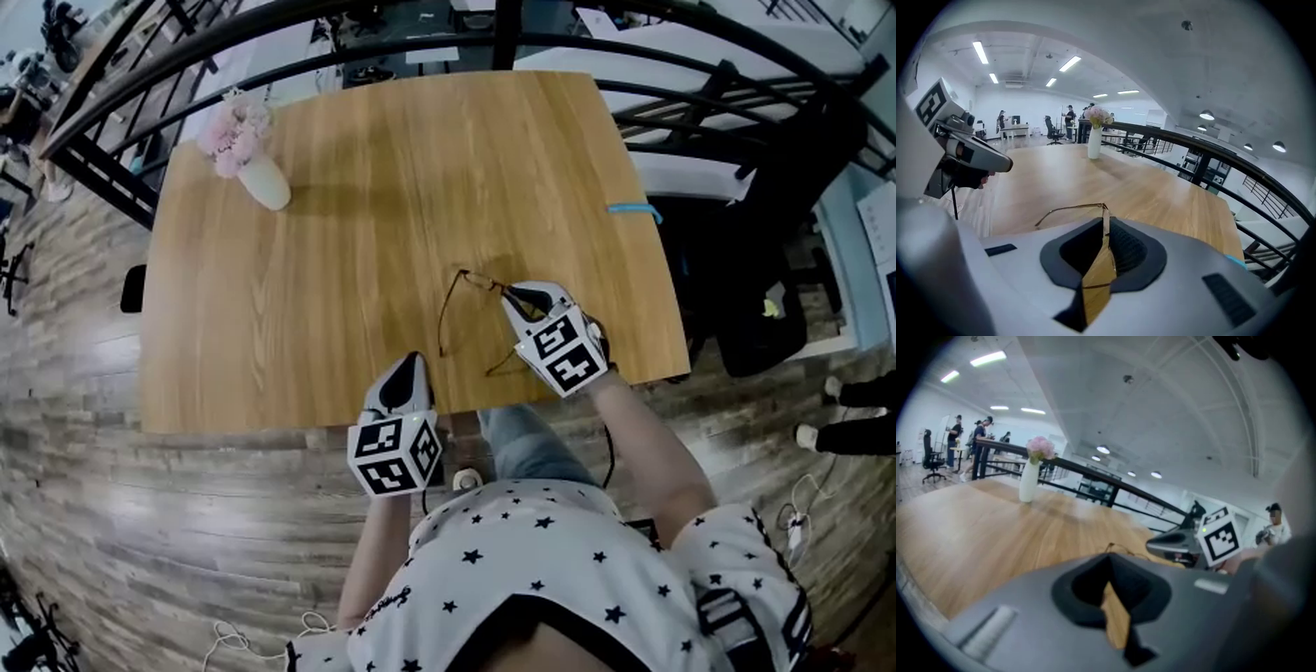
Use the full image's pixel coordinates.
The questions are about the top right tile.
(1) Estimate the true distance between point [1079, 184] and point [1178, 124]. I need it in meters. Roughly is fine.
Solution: 6.91 m
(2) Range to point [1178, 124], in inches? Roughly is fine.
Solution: 192 in
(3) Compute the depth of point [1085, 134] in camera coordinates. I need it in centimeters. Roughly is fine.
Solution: 140 cm
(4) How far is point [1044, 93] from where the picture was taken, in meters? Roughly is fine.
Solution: 4.16 m
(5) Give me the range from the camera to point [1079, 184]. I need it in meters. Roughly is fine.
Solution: 0.33 m
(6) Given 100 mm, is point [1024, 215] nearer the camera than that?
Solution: no
